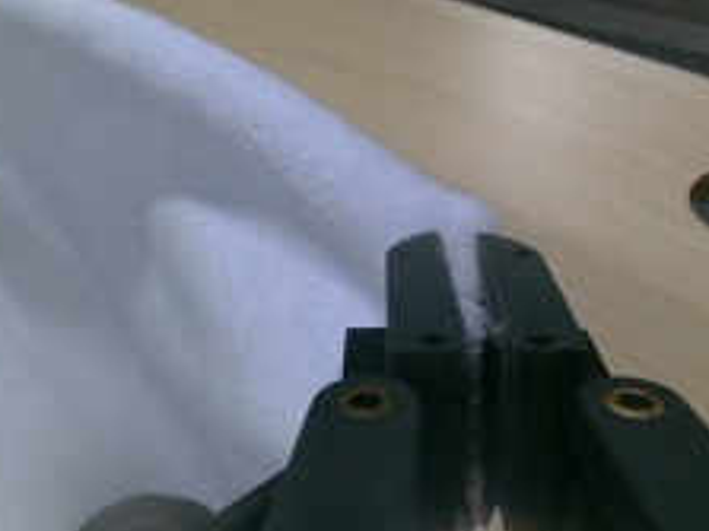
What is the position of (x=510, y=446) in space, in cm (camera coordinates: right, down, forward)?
(1.8, 2.0, 7.7)

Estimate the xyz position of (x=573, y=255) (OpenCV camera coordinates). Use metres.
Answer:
(0.105, -0.005, 0.325)

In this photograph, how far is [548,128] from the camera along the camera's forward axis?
0.39 meters

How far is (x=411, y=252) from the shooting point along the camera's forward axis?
9.8 centimetres

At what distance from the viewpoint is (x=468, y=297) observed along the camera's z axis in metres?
0.09

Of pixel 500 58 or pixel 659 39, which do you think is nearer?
pixel 500 58

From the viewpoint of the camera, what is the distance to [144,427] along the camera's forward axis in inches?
11.46

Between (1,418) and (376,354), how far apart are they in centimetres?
29.5

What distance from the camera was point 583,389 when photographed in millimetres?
70

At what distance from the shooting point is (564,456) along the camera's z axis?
0.248ft

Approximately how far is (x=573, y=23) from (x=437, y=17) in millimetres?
1239

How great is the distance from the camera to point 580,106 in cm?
39.8

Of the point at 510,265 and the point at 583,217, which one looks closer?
the point at 510,265

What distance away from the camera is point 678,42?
4.775ft

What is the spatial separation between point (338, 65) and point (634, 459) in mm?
451

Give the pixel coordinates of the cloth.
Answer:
(119, 265)

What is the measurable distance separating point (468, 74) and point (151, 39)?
30.4 centimetres

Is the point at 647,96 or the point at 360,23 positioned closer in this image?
the point at 647,96
